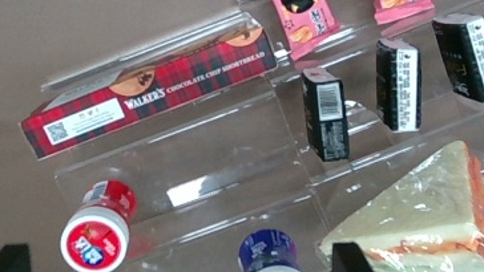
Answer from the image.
With the gripper at the image centre, which of its sides is less likely to bump the sandwich, left or right? -> left
If the sandwich slid sideways at a constant speed, which way, right or left, would get it out of the photo sooner? -> right
